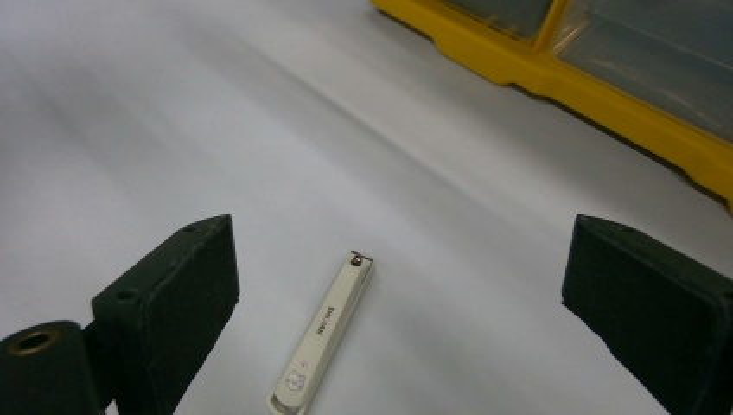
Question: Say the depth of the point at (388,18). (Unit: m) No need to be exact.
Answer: 0.28 m

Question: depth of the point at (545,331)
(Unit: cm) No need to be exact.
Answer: 16 cm

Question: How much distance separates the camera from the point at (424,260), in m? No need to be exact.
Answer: 0.18 m

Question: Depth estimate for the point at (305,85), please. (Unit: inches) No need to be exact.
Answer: 9 in

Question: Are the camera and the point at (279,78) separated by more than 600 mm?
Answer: no

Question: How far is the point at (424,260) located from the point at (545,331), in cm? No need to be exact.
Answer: 6 cm

